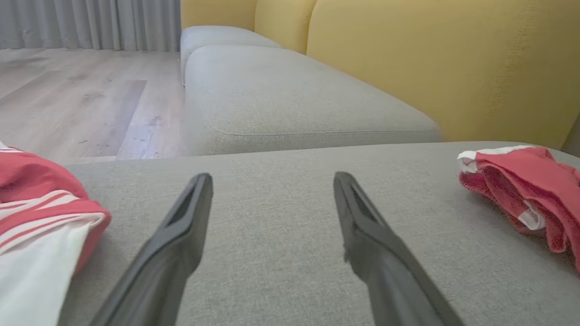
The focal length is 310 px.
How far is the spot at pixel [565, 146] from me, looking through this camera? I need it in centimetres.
Close to 80.7 centimetres.
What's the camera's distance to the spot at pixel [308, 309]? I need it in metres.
About 0.193 metres.
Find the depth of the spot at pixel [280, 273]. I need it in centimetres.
Roughly 21.5 centimetres.
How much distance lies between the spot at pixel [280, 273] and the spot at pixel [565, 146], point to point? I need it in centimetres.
About 93.2 centimetres.
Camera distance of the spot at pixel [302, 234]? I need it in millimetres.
It's 251 millimetres away.
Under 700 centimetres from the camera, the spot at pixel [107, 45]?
Yes.
